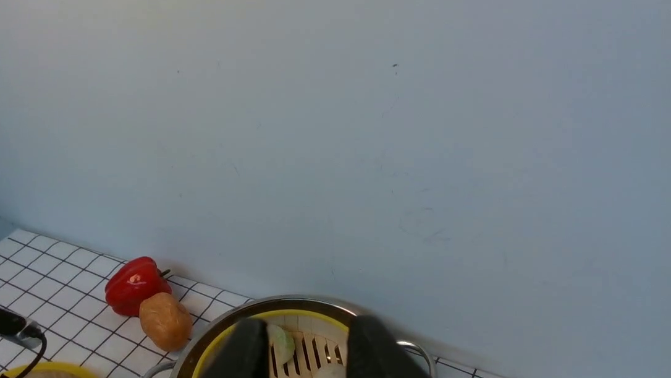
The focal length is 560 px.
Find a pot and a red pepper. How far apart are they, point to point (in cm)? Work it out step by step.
Pot: pixel (337, 311), depth ≈ 72.8 cm
Red pepper: pixel (136, 281), depth ≈ 81.6 cm
Difference in the image plane ≈ 28.6 cm
Depth difference = 81.6 - 72.8 = 8.8 cm
Straight-line distance = √(difference in the image plane² + depth difference²) = √(28.6² + 8.8²) = 29.9 cm
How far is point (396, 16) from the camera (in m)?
0.515
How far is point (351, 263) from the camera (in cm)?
72.7
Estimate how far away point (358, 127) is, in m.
0.602
